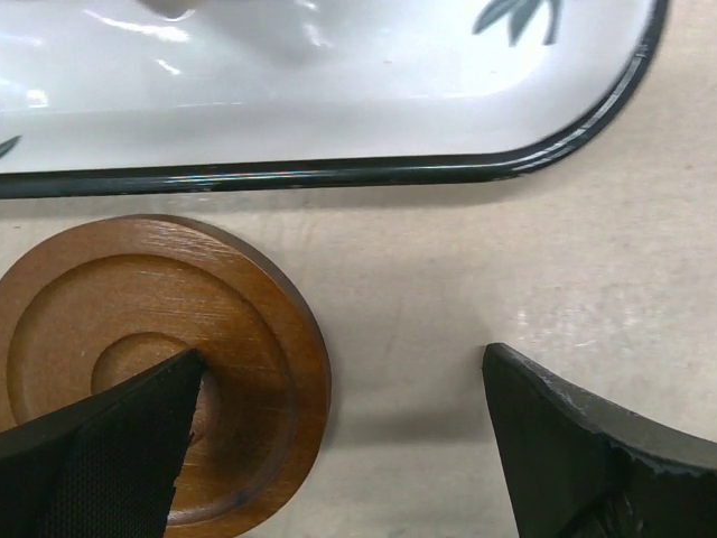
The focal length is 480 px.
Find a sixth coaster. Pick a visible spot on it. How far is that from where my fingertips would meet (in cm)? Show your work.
Where the fingertips would meet: pixel (347, 355), depth ≈ 14.8 cm
Sixth coaster: pixel (114, 324), depth ≈ 14.6 cm
Forward = object depth - fingertip depth = 14.6 - 14.8 = -0.2 cm
Right of the fingertips ≈ -7.1 cm
Down from the fingertips ≈ -0.9 cm
Distance = √(forward² + right² + down²) = √((-0.2)² + (-7.1)² + (-0.9)²) = 7.2 cm
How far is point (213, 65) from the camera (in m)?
0.13
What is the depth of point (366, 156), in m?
0.13
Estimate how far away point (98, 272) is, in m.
0.14
